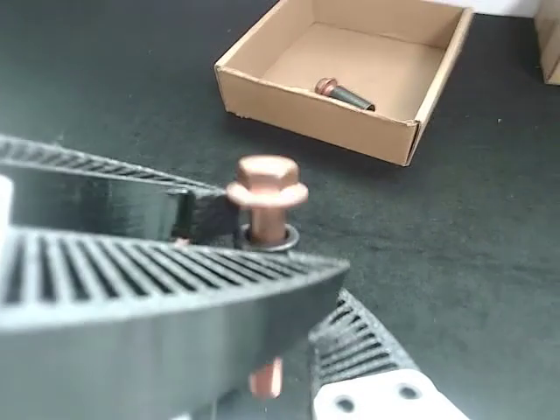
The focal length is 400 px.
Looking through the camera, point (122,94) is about 36.7 cm away.
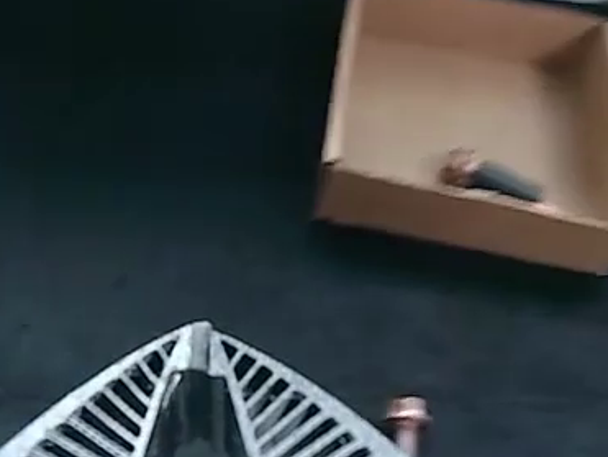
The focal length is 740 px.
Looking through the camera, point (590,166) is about 36.0 cm away.
